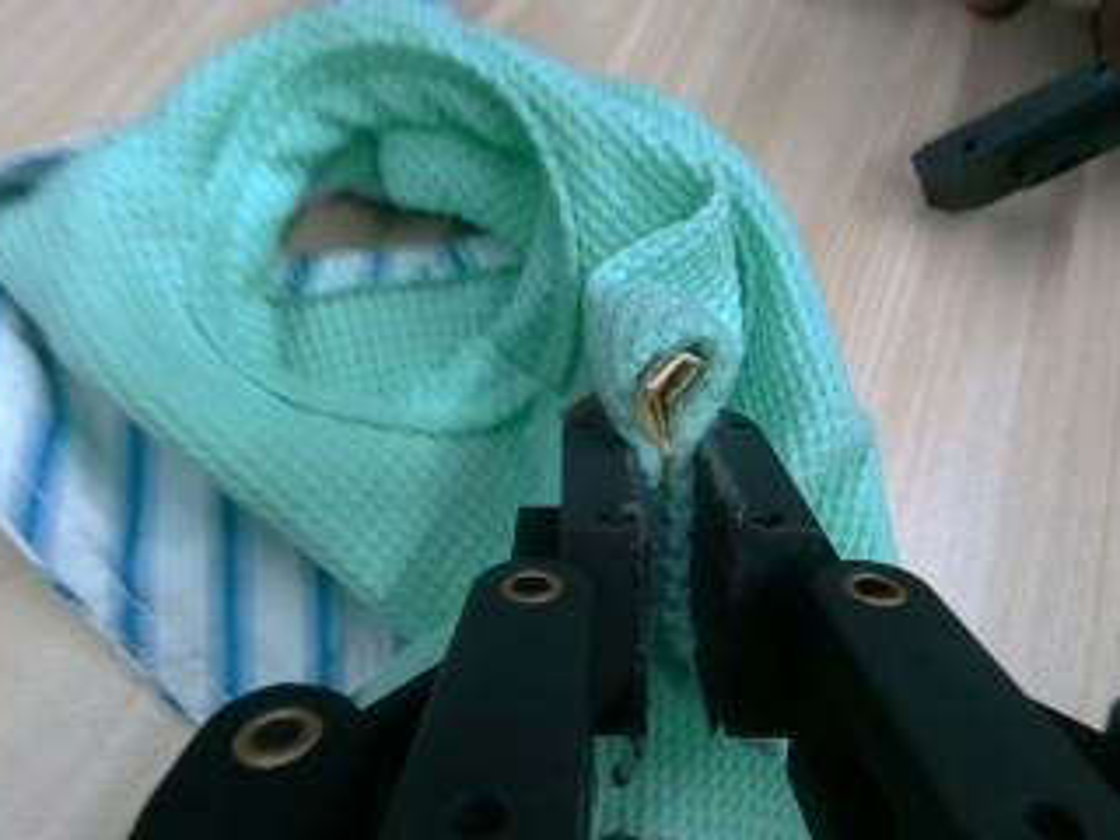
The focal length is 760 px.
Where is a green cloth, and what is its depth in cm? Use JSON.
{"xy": [362, 404], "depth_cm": 11.2}
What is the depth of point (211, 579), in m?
0.106
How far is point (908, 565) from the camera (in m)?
0.145
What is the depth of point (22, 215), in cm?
10.9
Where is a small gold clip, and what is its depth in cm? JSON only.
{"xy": [673, 372], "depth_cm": 9.7}
